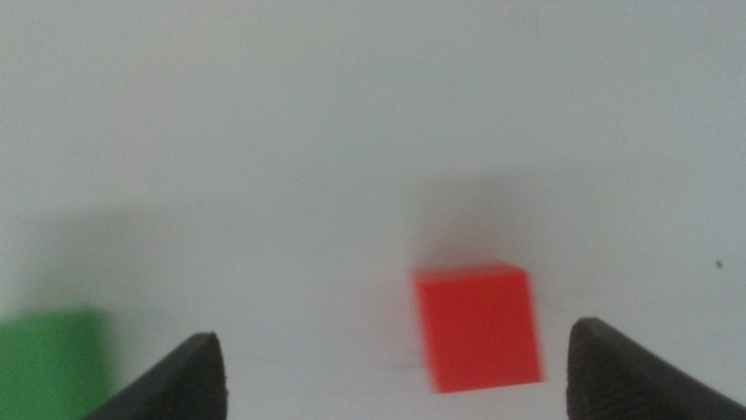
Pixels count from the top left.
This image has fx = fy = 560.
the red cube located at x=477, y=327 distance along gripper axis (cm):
9.9
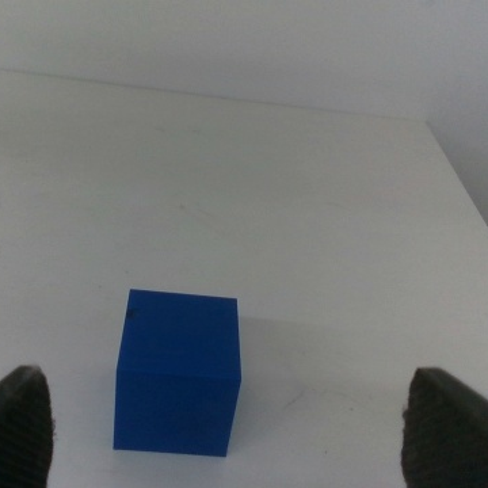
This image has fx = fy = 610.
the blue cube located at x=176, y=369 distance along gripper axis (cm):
10.8
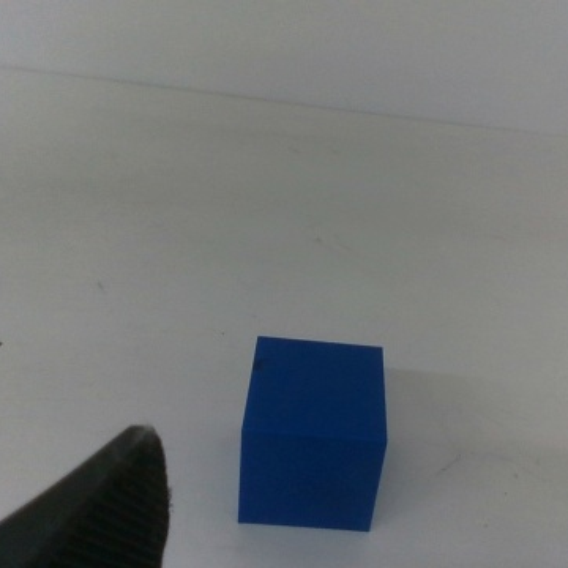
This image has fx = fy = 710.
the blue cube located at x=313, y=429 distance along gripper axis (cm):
10.7
